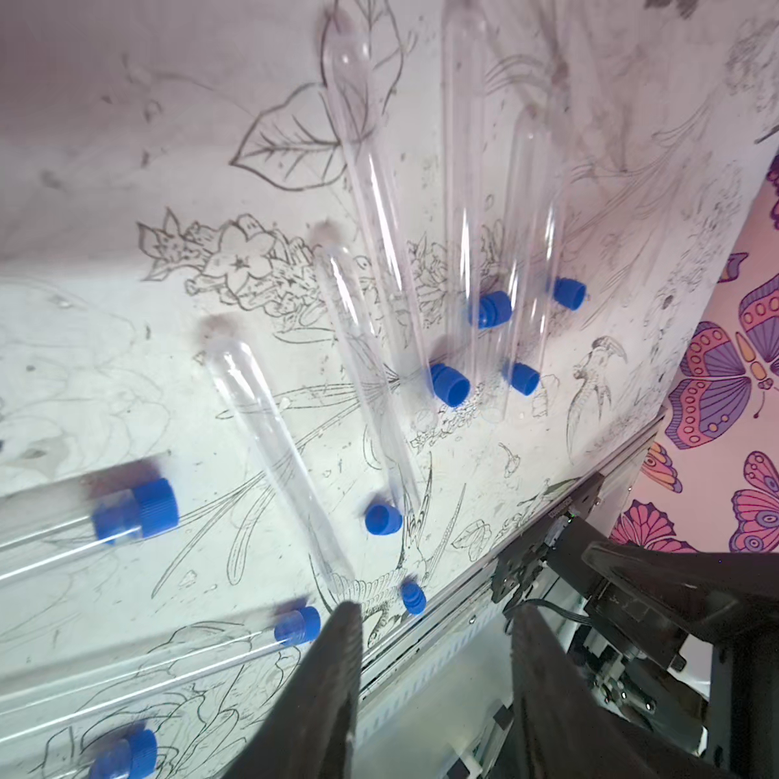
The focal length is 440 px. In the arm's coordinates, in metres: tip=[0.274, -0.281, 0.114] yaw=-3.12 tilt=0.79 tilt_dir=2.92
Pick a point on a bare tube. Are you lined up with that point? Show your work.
Bare tube: at (334, 263)
Going straight down, the gripper lands at: (238, 405)
Offset right in the picture ≈ 0.044 m
Offset up in the picture ≈ 0.036 m
Picture right, in the arm's axes = (cos(yaw), sin(yaw)) = (cos(-3.12), sin(-3.12)) = (-1.000, -0.022)
Picture up, in the arm's axes = (-sin(yaw), cos(yaw)) = (0.022, -1.000)
Move = offset right × picture right + offset up × picture up = 0.044 × (-1.000, -0.022) + 0.036 × (0.022, -1.000) = (-0.043, -0.037) m
Goal = tip + move = (0.274, -0.281) + (-0.043, -0.037) = (0.231, -0.318) m
Length of the move = √((-0.043)² + (-0.037)²) = 0.057 m
Lined up (within 0.02 m)? 0.057 ≥ 0.02, so no
